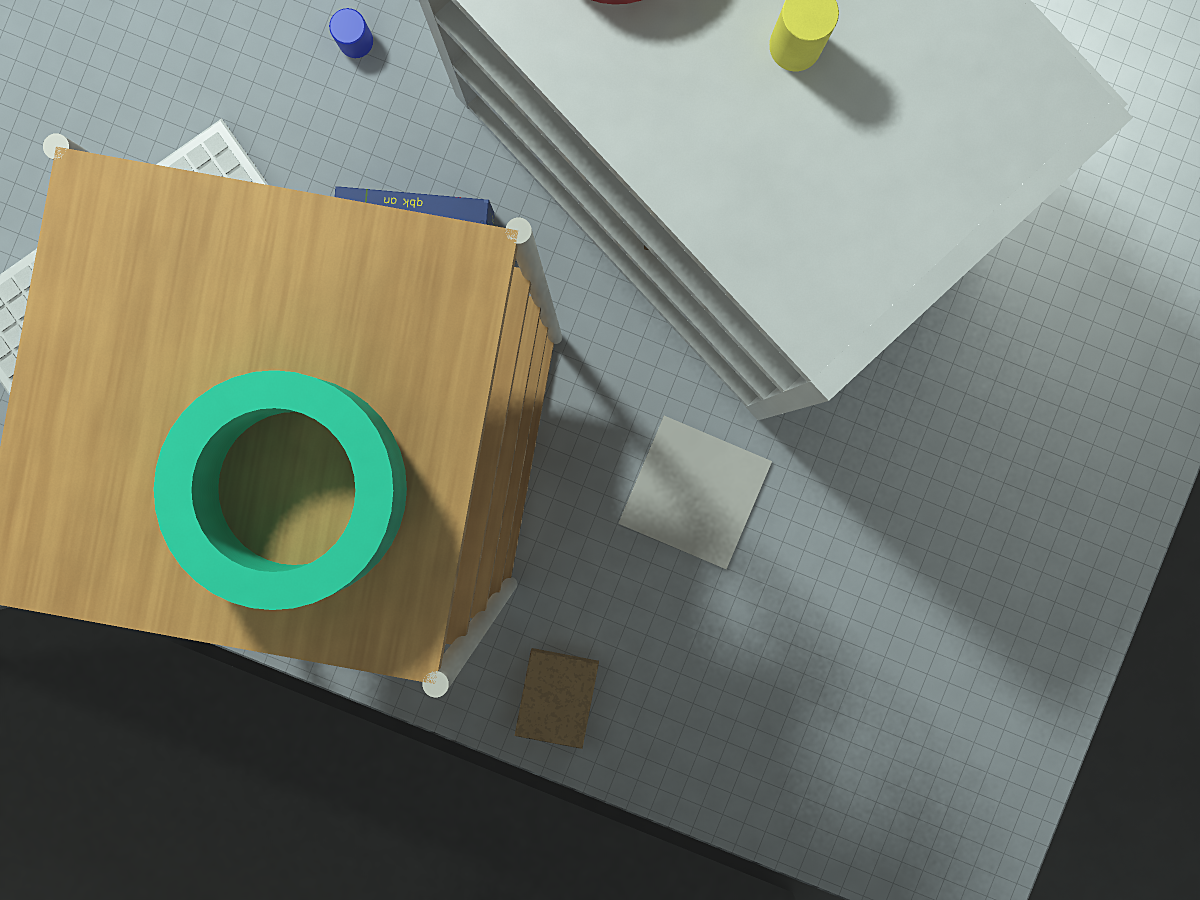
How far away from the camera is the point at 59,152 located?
730 mm

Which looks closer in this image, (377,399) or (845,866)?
(377,399)

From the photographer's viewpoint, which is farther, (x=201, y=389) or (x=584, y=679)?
(x=584, y=679)

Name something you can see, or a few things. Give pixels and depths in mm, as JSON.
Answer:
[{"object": "box", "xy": [556, 698], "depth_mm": 1316}, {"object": "tile", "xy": [695, 492], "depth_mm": 1334}]

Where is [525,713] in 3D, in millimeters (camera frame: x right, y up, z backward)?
(-67, -236, -1316)

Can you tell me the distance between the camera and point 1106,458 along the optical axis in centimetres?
134.0

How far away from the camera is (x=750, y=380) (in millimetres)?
1191

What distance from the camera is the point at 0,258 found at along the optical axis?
134.1 centimetres

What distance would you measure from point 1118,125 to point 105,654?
1.570 m

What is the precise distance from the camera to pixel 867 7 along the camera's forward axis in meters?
0.929

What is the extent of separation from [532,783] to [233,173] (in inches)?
48.11

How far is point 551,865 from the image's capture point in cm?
187.6

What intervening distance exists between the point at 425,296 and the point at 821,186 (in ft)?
1.031

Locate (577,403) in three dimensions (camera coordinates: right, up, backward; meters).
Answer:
(-0.021, 0.042, -1.340)

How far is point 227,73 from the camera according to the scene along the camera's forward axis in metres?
1.343

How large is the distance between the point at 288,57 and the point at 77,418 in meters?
0.704

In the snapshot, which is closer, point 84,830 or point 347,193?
point 347,193

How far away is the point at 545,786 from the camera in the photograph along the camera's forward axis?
2.253 metres
